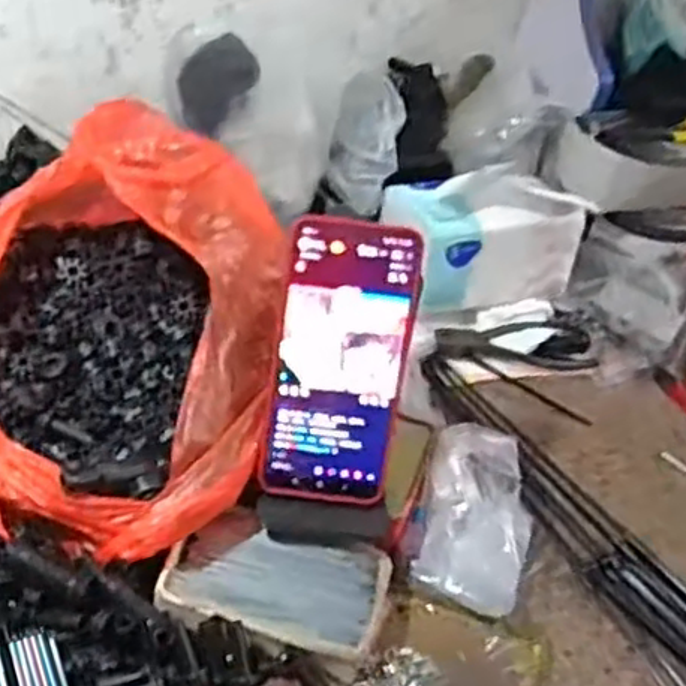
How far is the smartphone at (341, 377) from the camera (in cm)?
53.0
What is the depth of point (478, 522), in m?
0.56
